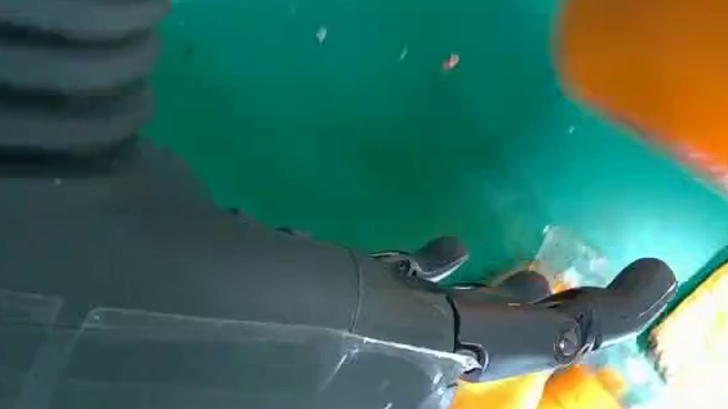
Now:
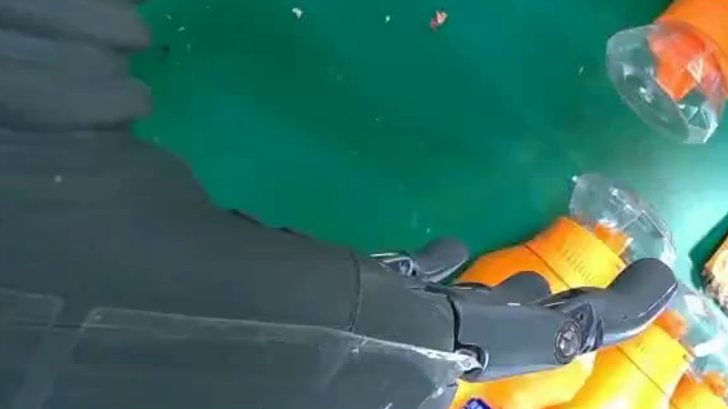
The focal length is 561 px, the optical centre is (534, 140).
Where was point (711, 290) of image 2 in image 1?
[653, 356]
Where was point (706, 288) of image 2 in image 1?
[649, 353]
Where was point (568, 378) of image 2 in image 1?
out of view
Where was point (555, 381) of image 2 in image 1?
out of view
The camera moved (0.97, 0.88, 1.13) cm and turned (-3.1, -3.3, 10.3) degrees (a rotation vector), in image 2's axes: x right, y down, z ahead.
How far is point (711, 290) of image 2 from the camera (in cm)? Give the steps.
Match in image 1: (653, 356)
Lens distortion: small
Without the rotation = (653, 356) rotated by (3.1, 3.3, -10.3) degrees = (719, 298)
Shift in x = 719 - 711 = 8 px, too small to triangulate
Depth: about 42.7 cm
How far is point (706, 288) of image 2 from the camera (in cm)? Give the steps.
Match in image 1: (649, 353)
Lens distortion: small
Without the rotation = (649, 353) rotated by (3.1, 3.3, -10.3) degrees = (714, 295)
Shift in x = 714 - 706 = 8 px, too small to triangulate
Depth: about 42.7 cm
